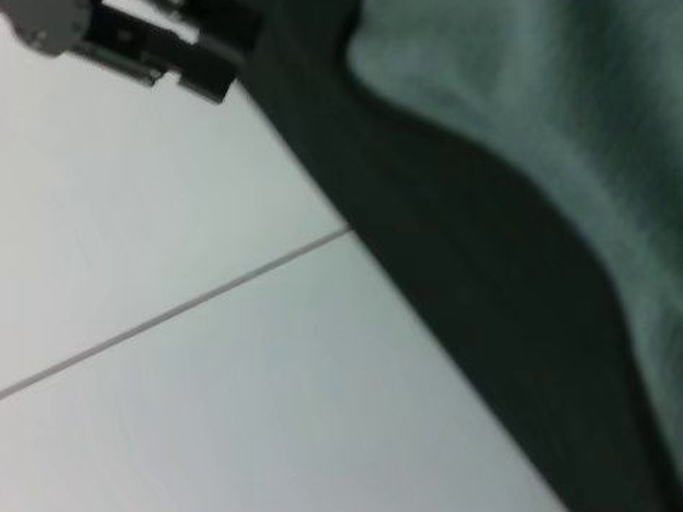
Along the camera's viewing axis, the spot at pixel <332, 438> is 18.1 in out.
The photo places the spot at pixel <175, 179> at a depth of 23.0 in.
The distance from the camera to the spot at pixel <106, 177> is 23.5 in.
Seen from the camera, the spot at pixel <170, 359> lies at a depth of 19.8 in.
